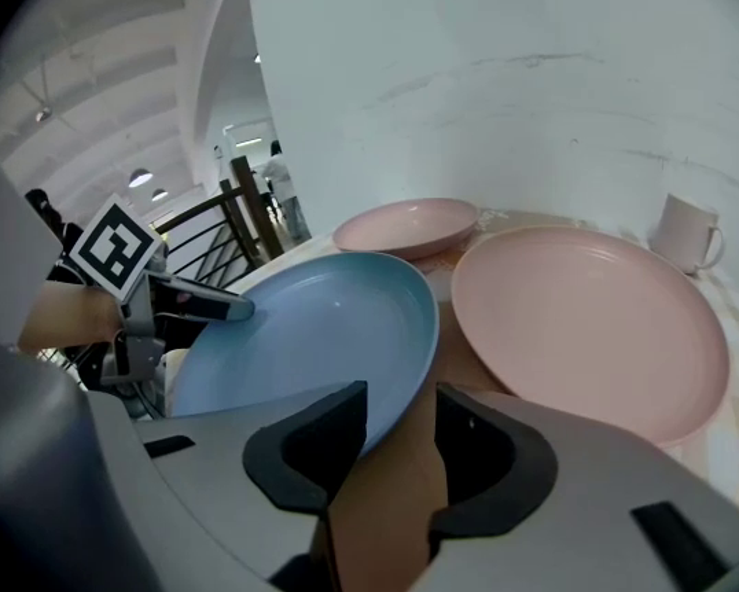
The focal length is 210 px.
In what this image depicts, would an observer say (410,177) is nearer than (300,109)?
Yes

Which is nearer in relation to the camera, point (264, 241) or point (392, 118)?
point (392, 118)

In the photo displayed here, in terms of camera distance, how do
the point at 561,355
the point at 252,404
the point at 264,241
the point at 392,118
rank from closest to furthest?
the point at 561,355
the point at 252,404
the point at 392,118
the point at 264,241

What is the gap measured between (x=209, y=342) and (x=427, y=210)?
39.9cm

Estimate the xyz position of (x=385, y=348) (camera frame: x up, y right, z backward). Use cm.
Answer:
(-3.9, 1.1, -15.4)

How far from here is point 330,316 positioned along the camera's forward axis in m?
0.195

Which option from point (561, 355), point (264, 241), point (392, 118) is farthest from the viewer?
point (264, 241)

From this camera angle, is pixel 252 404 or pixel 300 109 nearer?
pixel 252 404

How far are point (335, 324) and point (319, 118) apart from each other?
0.719 metres

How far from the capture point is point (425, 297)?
0.497ft

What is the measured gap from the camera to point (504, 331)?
146mm

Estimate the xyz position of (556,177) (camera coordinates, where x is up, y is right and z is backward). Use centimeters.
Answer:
(20.4, 31.9, -23.9)

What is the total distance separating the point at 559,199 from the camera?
0.254 m

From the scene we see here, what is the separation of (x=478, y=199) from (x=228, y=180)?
3367 millimetres

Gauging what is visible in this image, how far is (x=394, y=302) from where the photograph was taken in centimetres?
17.4

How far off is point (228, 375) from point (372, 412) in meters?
0.138

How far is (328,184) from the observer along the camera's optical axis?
70.9cm

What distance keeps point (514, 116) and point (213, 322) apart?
0.534 m

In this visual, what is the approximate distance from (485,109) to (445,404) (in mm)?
459

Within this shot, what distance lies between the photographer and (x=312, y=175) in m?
0.749

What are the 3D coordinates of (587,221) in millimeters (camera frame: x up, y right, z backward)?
(126, 373, -230)

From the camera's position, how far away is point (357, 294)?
0.201m

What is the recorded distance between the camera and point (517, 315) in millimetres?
153
